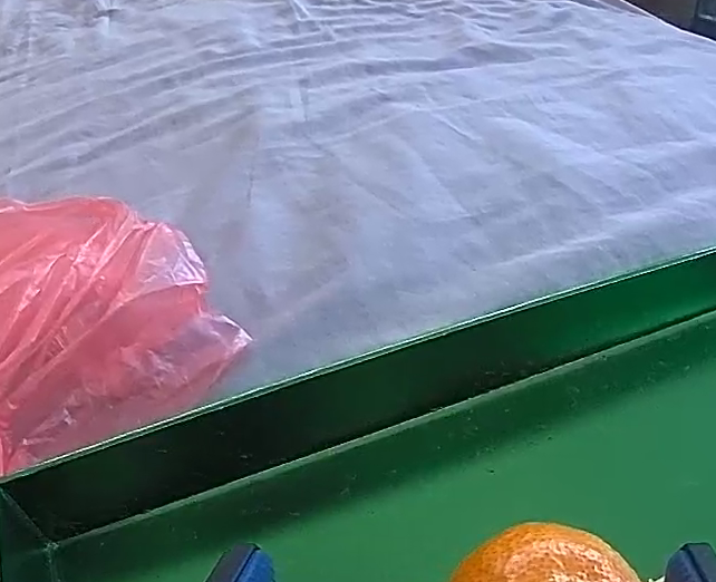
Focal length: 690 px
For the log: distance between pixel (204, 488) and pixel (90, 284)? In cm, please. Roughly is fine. roughly 7 centimeters
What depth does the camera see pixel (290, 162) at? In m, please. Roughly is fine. roughly 0.31 meters
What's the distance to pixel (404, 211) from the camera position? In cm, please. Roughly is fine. roughly 27 centimeters
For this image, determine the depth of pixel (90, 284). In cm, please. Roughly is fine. roughly 20 centimeters
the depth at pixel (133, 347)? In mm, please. roughly 199 millimeters
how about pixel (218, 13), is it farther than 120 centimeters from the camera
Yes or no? no
